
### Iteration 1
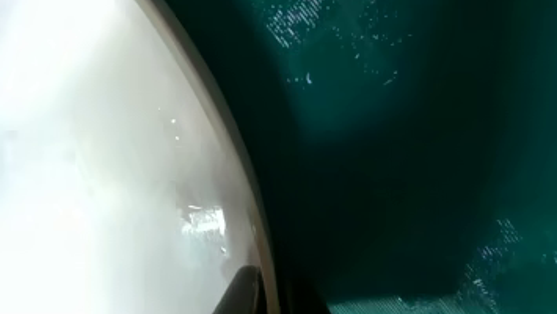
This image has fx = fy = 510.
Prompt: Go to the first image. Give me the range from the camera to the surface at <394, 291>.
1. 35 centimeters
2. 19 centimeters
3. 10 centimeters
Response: 3


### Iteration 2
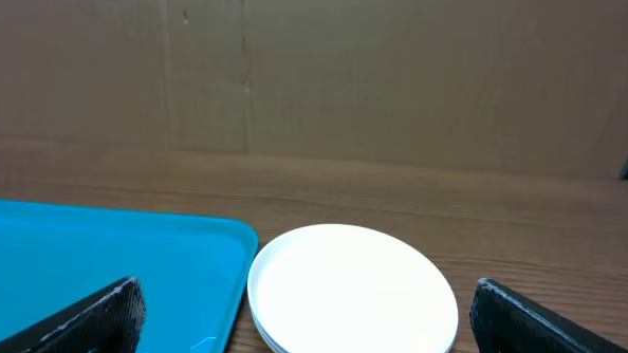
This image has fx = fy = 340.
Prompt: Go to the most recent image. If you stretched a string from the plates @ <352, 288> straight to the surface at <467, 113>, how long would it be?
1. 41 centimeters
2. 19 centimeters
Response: 1

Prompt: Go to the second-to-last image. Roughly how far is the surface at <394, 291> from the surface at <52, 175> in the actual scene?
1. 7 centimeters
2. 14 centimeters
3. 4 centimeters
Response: 1

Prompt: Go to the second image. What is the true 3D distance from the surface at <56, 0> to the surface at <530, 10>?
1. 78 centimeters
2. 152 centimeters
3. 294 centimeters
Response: 1

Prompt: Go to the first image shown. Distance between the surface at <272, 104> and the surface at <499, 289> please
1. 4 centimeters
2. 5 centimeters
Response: 2

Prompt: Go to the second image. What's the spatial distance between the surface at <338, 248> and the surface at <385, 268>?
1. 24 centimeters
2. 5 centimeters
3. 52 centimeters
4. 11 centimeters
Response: 2

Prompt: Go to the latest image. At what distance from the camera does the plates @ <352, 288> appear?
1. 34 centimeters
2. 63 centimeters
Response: 1

